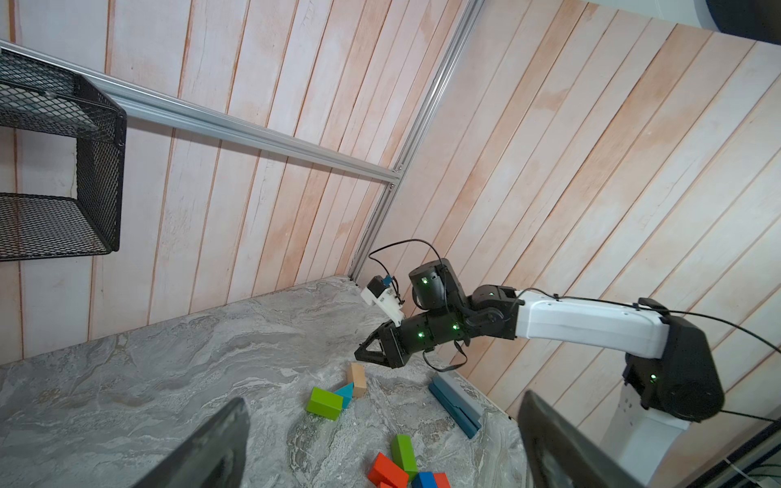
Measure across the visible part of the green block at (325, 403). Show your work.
True size ~ 5.8 cm
Edge pixels: (310, 398), (341, 409)
Size in pixels = sqrt((341 - 310)**2 + (409 - 398)**2) = 33 px
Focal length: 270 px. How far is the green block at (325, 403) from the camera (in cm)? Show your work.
Distance = focal length * true size / size in pixels = 270 * 5.8 / 33 = 47.5 cm
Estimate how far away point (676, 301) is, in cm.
63.6
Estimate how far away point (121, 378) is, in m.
0.408
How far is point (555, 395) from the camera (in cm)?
76.9
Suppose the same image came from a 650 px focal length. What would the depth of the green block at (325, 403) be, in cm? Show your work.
Distance = focal length * true size / size in pixels = 650 * 5.8 / 33 = 114.2 cm
